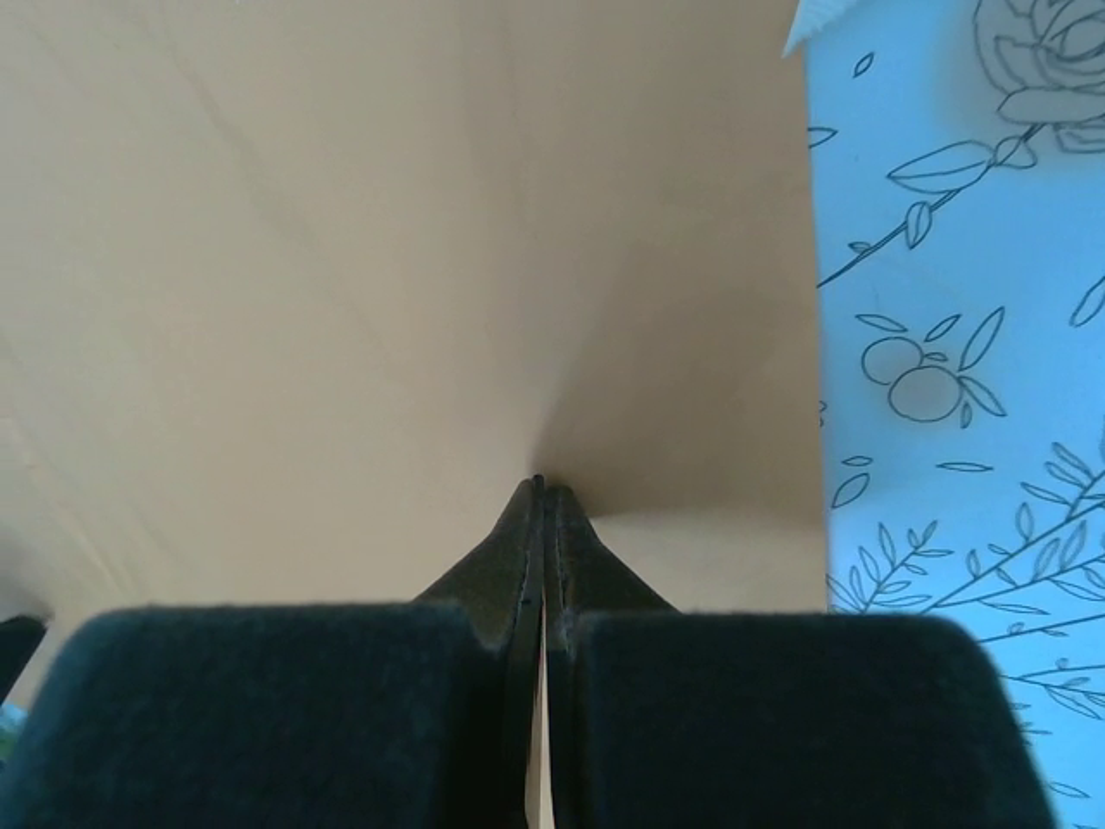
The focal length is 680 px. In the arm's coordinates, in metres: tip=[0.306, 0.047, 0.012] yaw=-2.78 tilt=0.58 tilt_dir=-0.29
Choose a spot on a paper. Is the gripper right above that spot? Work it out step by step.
Paper: pixel (957, 113)
Spot straight below the gripper: (550, 495)
Gap right in the picture: about 0.059 m
Gap up in the picture: about 0.082 m
Picture right, in the arm's axes = (cos(yaw), sin(yaw)) = (cos(-2.78), sin(-2.78)) = (-0.935, -0.354)
Picture up, in the arm's axes = (-sin(yaw), cos(yaw)) = (0.354, -0.935)
Move = gap right * picture right + gap up * picture up = 0.059 * (-0.935, -0.354) + 0.082 * (0.354, -0.935) = (-0.026, -0.098) m
Target = tip + move = (0.306, 0.047) + (-0.026, -0.098) = (0.280, -0.051) m
Length of the move = sqrt((-0.026)^2 + (-0.098)^2) = 0.101 m
Lined up (within 0.02 m)? 0.101 >= 0.02, so no
